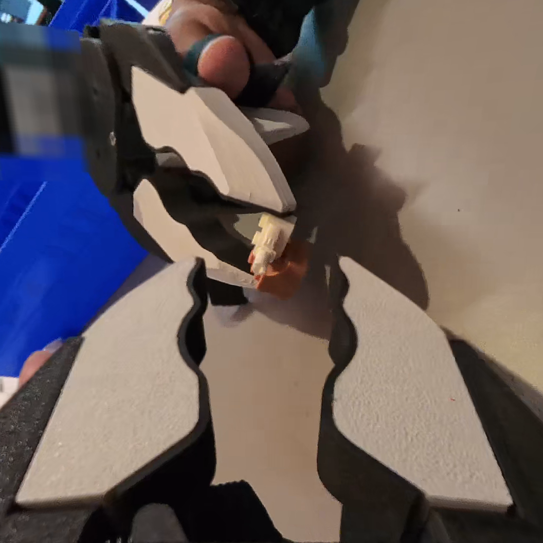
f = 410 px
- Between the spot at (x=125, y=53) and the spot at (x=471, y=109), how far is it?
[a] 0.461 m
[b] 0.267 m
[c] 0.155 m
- [c] 0.155 m
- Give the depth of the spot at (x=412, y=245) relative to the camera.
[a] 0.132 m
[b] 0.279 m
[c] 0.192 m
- [c] 0.192 m
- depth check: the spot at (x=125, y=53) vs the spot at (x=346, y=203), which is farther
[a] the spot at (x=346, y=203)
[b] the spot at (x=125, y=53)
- [a] the spot at (x=346, y=203)
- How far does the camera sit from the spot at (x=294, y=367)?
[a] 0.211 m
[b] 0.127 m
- [a] 0.211 m
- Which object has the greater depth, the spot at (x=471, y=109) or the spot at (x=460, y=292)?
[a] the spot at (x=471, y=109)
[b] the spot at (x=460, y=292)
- [a] the spot at (x=471, y=109)
